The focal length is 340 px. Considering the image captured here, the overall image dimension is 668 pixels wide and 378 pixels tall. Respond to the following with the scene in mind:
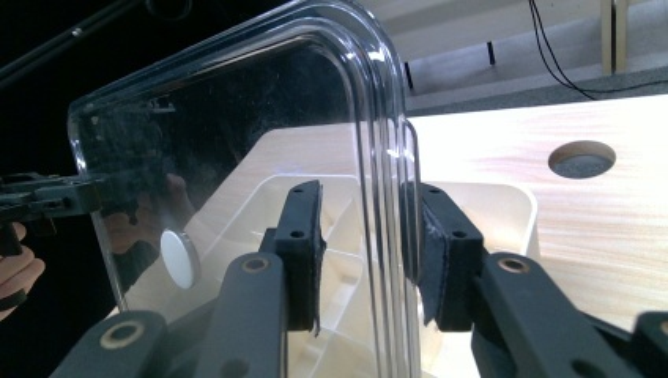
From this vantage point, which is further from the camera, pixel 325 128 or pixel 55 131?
pixel 55 131

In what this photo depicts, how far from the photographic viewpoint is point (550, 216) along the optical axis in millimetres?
284

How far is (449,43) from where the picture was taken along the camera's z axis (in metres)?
1.397

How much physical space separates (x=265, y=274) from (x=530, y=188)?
31.9 cm

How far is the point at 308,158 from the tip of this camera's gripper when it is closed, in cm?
5.3

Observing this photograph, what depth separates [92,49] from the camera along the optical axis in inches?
44.55

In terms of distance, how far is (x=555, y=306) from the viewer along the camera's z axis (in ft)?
0.187

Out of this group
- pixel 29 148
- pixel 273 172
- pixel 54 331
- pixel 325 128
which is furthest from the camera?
pixel 54 331

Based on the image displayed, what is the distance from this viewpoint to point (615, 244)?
0.245 m

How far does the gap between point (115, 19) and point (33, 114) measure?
1.324 ft

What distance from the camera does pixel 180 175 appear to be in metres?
0.219

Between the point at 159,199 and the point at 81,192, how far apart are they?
0.083m

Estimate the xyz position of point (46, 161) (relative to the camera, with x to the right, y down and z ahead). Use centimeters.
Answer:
(-90.1, -8.5, 106.6)

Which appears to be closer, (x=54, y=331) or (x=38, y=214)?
(x=38, y=214)

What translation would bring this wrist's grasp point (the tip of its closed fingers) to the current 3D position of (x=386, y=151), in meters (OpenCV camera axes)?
(0.004, -0.015, -0.029)

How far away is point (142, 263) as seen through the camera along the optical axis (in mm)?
270

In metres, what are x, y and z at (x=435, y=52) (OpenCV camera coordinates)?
(0.437, -0.581, 1.459)

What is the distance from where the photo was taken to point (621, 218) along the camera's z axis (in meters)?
0.256

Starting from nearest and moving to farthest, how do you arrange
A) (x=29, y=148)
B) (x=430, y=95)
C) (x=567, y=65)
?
(x=29, y=148), (x=567, y=65), (x=430, y=95)

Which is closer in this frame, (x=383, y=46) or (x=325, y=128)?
(x=383, y=46)

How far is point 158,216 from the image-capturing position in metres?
0.247

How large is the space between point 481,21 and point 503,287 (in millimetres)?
1470

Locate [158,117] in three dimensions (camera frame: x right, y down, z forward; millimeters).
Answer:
(-110, -45, 214)

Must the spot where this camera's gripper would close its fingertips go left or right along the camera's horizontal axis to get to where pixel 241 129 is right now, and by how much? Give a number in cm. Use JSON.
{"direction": "left", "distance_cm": 5.5}

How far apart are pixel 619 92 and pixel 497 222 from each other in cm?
127.1

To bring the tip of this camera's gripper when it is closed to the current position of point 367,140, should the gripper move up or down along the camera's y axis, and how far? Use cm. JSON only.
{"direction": "up", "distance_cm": 1.8}

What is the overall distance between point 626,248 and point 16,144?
4.586 feet
